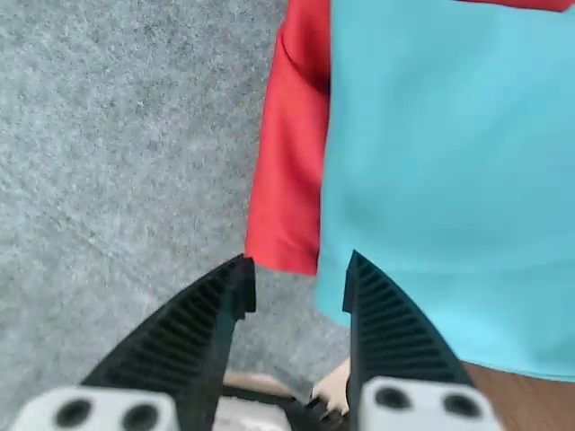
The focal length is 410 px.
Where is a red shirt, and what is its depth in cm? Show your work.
Pixel: (287, 145)
Endpoints: (260, 133), (326, 138)
Size in the image = √((326 - 260)² + (138 - 133)²) = 66 px
Real size ≈ 2.9 cm
Depth = focal length × real size / size in the image = 410 × 2.9 / 66 = 18.0 cm
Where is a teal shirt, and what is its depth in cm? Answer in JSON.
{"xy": [449, 162], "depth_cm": 18.9}
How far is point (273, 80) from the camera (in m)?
0.17
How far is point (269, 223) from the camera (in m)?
0.20
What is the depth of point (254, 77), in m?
0.20
